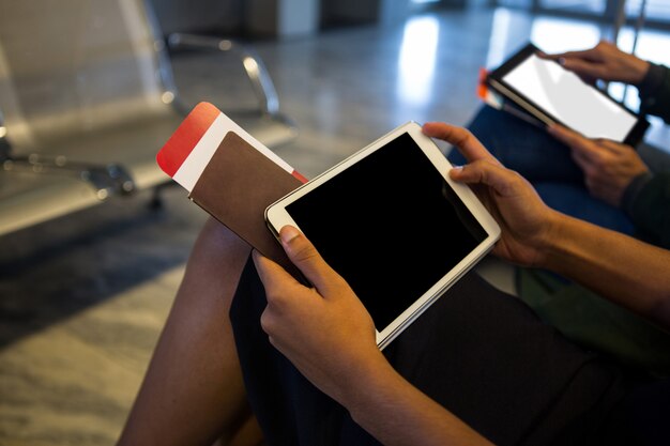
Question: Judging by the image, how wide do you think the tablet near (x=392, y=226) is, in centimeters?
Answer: Around 14.6 cm.

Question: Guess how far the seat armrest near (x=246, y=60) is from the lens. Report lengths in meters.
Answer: Around 1.747 m.

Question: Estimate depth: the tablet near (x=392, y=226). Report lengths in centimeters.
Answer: Around 82.1 cm.

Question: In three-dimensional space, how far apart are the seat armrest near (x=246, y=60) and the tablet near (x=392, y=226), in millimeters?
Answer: Around 997 mm.

